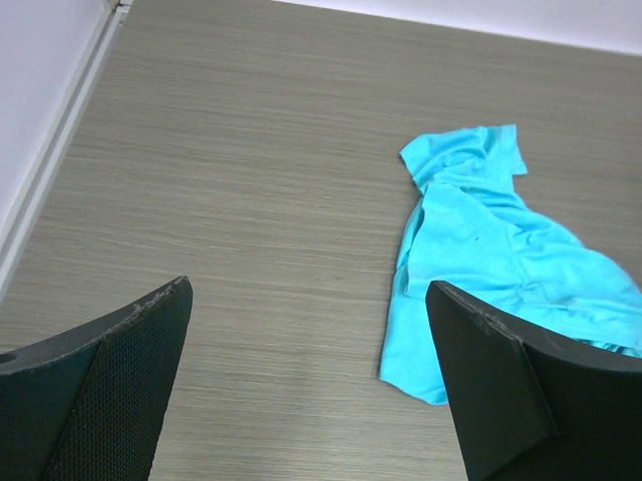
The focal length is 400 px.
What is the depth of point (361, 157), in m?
0.507
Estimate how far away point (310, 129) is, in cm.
51.8
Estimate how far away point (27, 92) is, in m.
0.488
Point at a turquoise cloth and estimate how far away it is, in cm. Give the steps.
Position in the image: (473, 235)
Endpoints: (397, 264), (615, 264)
Apparent size = 615 - 397 = 218 px
Real size: about 25.6 cm
Distance = focal length * real size / apparent size = 400 * 25.6 / 218 = 47.0 cm
